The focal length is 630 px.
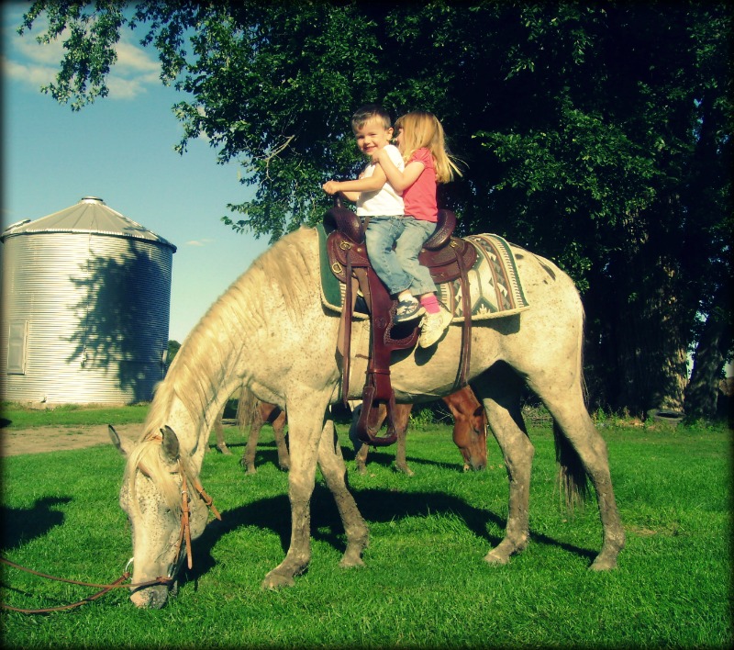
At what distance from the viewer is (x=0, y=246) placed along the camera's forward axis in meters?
28.4

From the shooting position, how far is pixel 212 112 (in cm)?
1399

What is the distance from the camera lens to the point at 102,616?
3.57 metres

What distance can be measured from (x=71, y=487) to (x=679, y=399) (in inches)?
577

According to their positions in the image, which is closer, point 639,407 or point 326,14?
point 326,14

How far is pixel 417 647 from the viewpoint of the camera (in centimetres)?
313

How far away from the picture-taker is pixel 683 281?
16.1 meters

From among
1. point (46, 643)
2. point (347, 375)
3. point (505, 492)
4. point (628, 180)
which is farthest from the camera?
point (628, 180)

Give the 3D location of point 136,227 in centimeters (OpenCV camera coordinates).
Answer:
(-1023, -433, 2814)

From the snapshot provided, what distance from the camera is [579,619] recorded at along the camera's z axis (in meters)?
3.42

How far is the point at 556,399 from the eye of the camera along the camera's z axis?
4.81 meters

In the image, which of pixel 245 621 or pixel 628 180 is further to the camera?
pixel 628 180

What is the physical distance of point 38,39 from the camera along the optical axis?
1672 centimetres

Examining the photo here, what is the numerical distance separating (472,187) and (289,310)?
39.4ft

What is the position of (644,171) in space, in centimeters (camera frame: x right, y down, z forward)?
(516, -286, 1180)

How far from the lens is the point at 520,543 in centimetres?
490

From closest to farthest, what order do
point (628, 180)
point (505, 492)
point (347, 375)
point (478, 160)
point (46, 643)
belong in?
point (46, 643) → point (347, 375) → point (505, 492) → point (628, 180) → point (478, 160)

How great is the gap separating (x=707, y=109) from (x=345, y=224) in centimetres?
1306

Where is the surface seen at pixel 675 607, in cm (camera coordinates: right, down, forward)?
(172, 157, 353)

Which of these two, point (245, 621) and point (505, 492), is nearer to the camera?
point (245, 621)

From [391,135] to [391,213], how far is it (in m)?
0.60

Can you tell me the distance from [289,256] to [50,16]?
16.1m

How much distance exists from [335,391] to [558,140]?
9.46 meters
